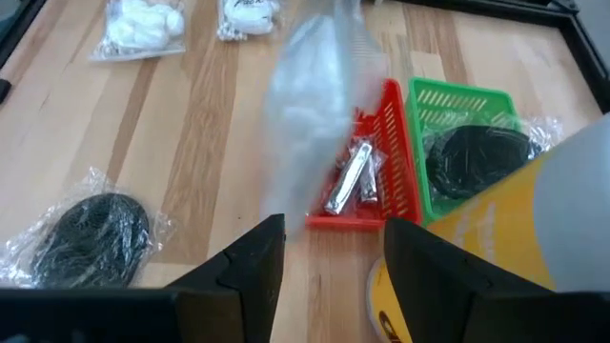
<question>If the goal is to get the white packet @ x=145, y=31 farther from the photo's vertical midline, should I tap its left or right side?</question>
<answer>right</answer>
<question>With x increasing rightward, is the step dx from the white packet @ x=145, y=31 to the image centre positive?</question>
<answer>yes</answer>
